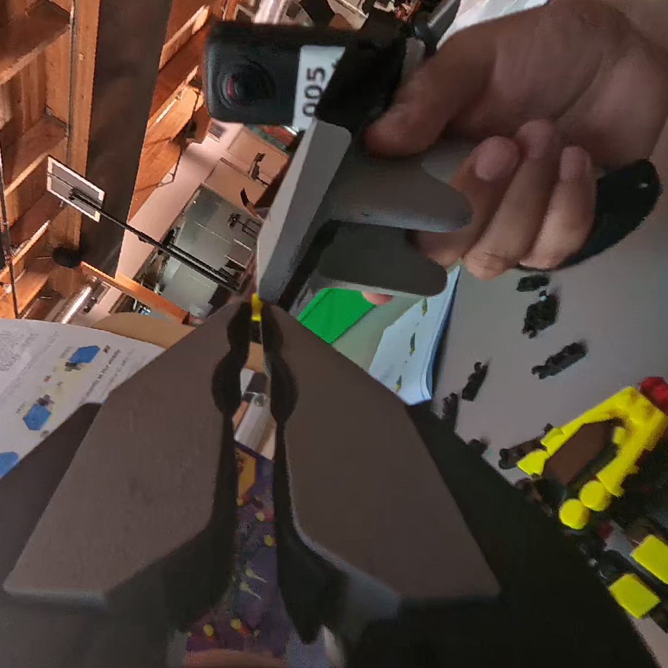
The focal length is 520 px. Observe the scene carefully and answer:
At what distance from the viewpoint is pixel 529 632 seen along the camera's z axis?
6.3cm

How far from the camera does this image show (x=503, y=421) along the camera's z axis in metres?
0.26

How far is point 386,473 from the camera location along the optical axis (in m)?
0.08

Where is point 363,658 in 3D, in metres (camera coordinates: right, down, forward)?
(0.003, 0.036, 0.057)

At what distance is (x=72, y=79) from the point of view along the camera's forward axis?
4747 millimetres

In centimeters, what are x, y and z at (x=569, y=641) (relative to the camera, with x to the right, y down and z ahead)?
(2.6, 3.6, 6.3)

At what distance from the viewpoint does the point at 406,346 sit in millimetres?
419

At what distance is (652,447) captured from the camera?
0.15m

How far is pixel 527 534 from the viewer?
76 mm

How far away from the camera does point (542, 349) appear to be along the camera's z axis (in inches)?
10.51

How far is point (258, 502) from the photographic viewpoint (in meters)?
0.35
